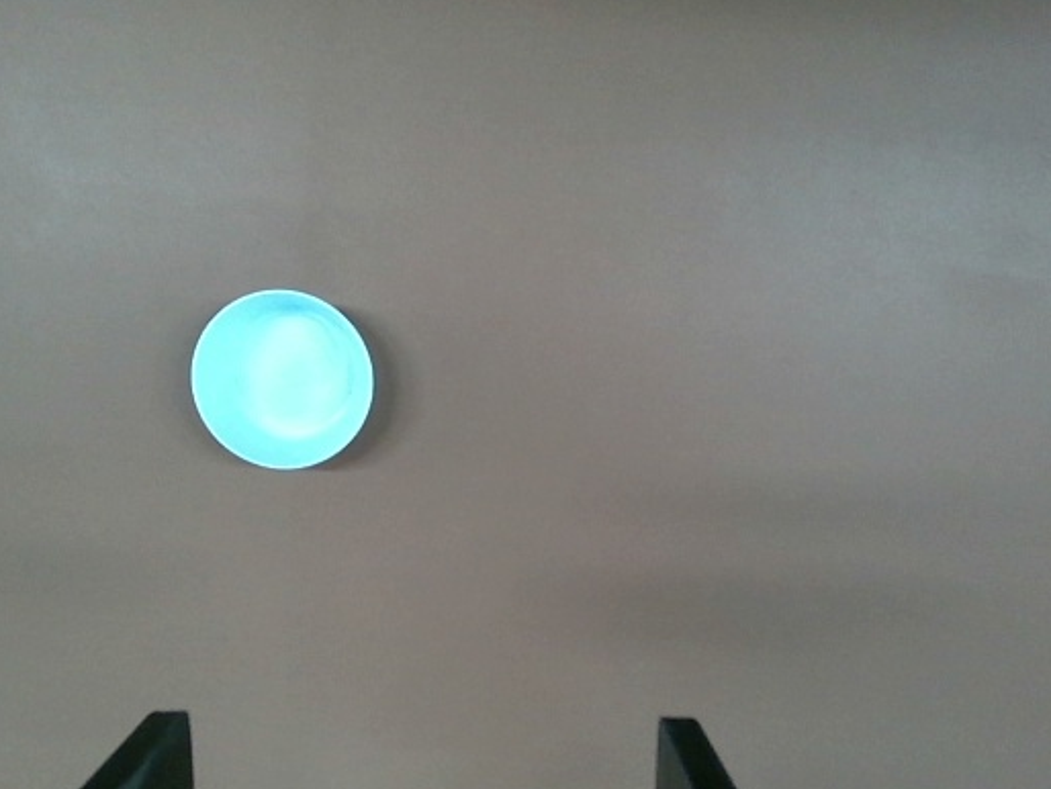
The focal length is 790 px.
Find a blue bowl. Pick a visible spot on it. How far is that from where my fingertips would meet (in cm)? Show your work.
Where the fingertips would meet: at (431, 734), depth ~ 16.4 cm
Blue bowl: at (281, 379), depth ~ 56.4 cm
Forward = object depth - fingertip depth = 56.4 - 16.4 = 40.0 cm
Right of the fingertips ~ -13.4 cm
Down from the fingertips ~ -10.8 cm
Total distance = sqrt(forward**2 + right**2 + down**2) = sqrt(40.0**2 + (-13.4)**2 + (-10.8)**2) = 43.5 cm
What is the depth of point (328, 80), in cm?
53.2
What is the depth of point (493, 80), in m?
0.537
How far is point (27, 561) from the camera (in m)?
0.580
